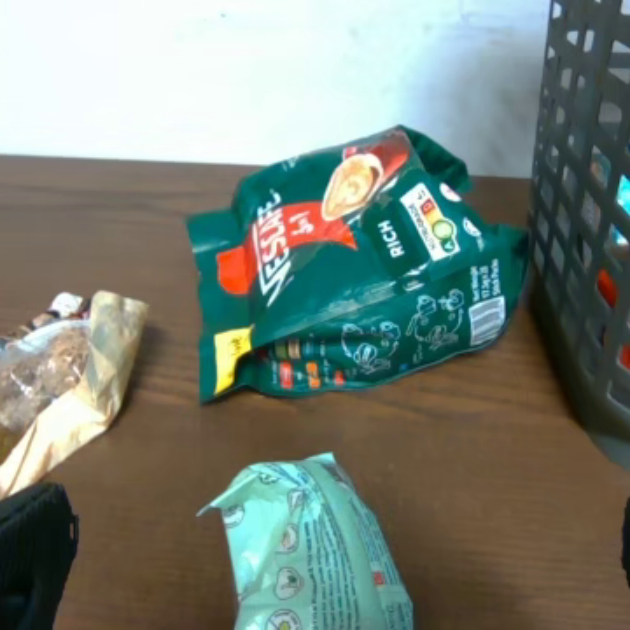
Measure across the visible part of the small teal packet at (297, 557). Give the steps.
Real size ~ 5.9 cm
Endpoints: (234, 577), (380, 532)
Size in the image = sqrt((380 - 234)**2 + (577 - 532)**2) = 153 px
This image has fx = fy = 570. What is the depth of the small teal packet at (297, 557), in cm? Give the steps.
Distance from the camera = focal length * real size / size in the image = 570 * 5.9 / 153 = 22.0 cm
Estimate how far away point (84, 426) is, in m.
0.30
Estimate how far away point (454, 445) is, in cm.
31.2
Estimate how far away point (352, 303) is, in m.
0.31
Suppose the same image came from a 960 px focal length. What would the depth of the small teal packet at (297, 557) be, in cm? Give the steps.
Distance from the camera = focal length * real size / size in the image = 960 * 5.9 / 153 = 37.0 cm
